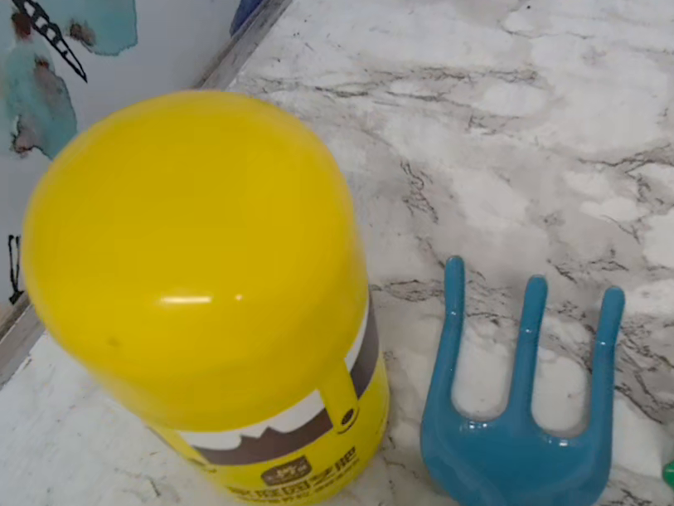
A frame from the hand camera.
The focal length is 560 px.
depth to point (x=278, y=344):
123 millimetres
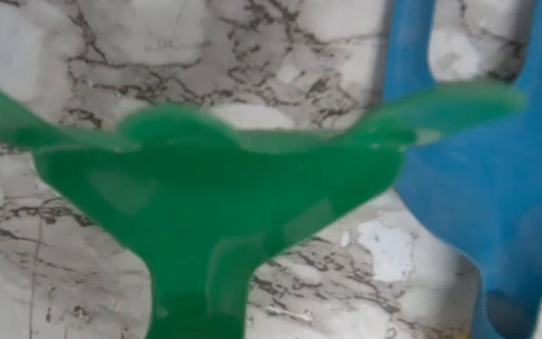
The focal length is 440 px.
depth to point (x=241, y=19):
113 millimetres
